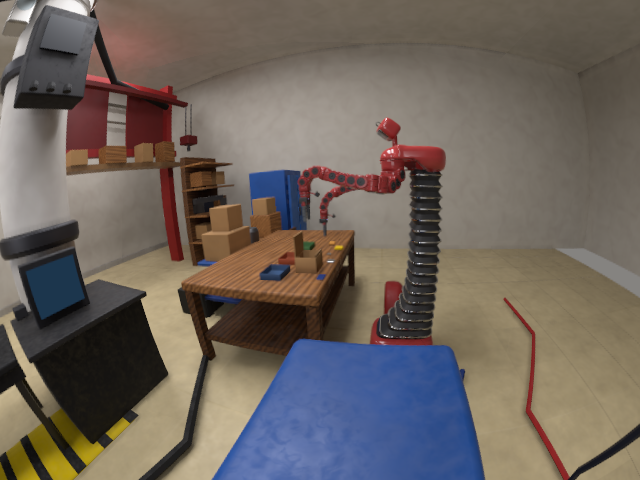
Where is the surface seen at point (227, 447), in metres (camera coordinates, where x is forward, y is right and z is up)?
(1.066, -0.547, -1.227)

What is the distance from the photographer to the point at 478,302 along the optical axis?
254.5cm

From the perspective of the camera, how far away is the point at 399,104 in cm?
432.5

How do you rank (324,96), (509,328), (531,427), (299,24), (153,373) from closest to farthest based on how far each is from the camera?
(531,427), (153,373), (509,328), (299,24), (324,96)

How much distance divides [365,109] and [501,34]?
3367 millimetres

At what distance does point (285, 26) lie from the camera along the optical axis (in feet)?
11.066

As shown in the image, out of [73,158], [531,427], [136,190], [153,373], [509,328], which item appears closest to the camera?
[531,427]

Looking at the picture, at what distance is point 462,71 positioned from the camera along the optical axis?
3785 millimetres

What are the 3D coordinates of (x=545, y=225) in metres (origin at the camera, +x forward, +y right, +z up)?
(4.033, 5.022, 0.323)

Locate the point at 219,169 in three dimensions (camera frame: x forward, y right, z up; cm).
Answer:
(558.8, -241.8, 169.6)

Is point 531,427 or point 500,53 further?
point 500,53

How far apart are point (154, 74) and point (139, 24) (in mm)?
2122

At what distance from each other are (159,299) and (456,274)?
440.9 cm

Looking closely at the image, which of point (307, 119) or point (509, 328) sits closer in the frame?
point (509, 328)

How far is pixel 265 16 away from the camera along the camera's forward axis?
298.0cm

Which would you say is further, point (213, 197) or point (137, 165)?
point (137, 165)

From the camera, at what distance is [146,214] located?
5.750 metres

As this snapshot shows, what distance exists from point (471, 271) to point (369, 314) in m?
2.081

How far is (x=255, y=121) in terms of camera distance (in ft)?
16.732

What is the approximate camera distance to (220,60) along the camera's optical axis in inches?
169.46

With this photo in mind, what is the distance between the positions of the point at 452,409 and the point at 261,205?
12.139 ft

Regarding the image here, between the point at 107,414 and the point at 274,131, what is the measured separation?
5417mm

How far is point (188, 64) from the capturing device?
13.511ft
